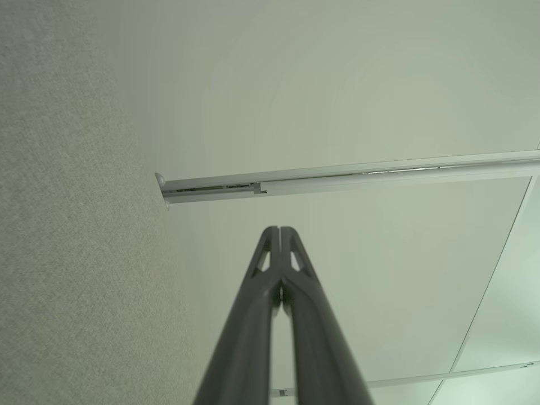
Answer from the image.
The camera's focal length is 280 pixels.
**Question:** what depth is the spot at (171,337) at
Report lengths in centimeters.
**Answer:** About 36.5 cm

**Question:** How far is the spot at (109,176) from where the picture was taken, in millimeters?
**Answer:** About 277 mm

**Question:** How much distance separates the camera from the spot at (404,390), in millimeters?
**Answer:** About 1301 mm

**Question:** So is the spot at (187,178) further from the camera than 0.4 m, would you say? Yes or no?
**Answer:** Yes

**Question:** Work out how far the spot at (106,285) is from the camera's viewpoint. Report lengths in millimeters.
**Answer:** About 243 mm

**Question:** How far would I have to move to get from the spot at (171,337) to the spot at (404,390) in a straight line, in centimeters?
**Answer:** About 146.9 cm

